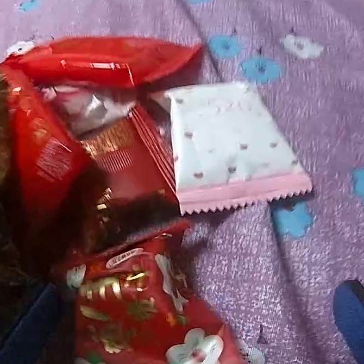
Measure the width of the white-pink packet at column 226, row 143 from the image. [millimeters]
46
